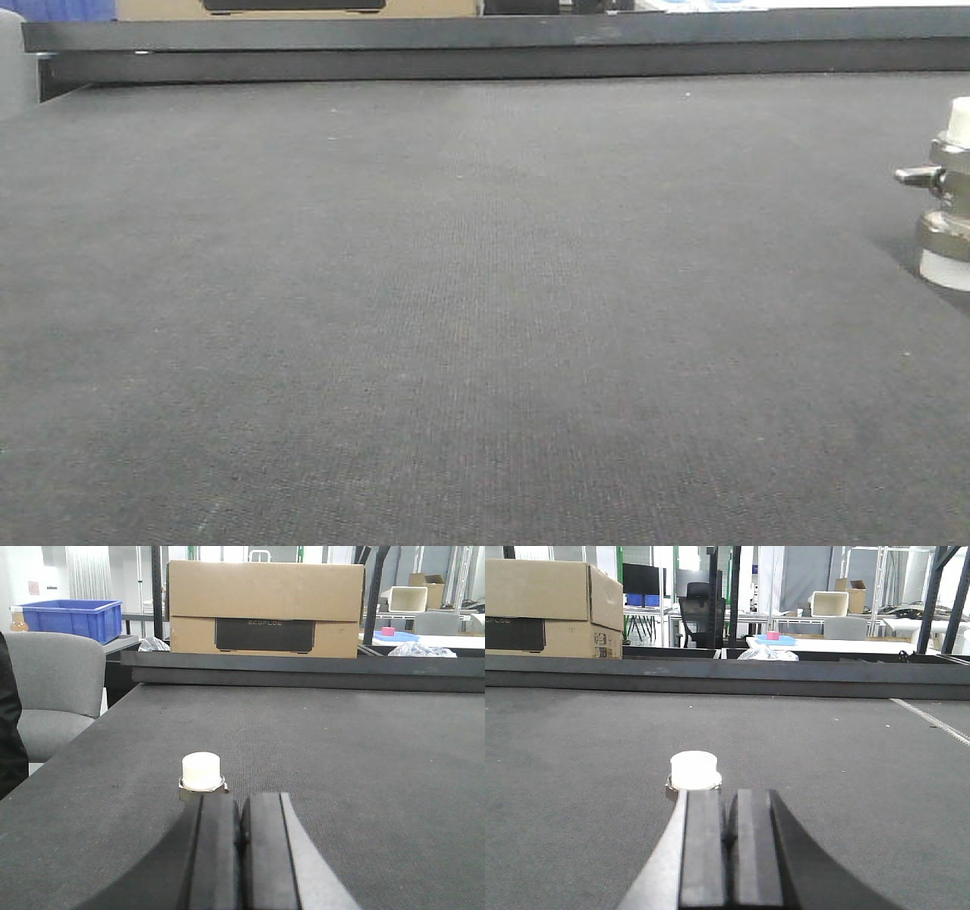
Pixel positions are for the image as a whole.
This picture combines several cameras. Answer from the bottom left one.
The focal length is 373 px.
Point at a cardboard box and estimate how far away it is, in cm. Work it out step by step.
Position in the image: (265, 591)
Endpoints: (170, 606), (360, 611)
Span in the image = √((360 - 170)² + (611 - 606)²) = 190 px
Real span ≈ 44.3 cm
Distance from the camera = focal length · real span / span in the image = 373 · 44.3 / 190 = 87.0 cm
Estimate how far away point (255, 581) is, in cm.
84.6
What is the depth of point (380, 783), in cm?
46.8
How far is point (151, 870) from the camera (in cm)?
7.5
